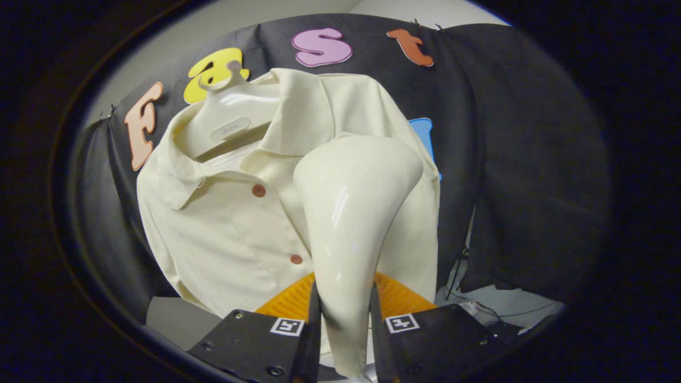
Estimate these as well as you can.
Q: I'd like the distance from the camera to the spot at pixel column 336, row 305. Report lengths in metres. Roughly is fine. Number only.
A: 0.09
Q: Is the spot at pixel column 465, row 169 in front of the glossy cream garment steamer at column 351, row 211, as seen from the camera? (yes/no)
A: no
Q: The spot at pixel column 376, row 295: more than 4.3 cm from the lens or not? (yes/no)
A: yes
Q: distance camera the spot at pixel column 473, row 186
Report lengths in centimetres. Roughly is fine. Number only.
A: 60
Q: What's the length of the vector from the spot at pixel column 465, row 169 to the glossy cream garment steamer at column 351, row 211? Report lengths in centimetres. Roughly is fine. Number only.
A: 66
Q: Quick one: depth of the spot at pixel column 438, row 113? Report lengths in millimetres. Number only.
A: 500
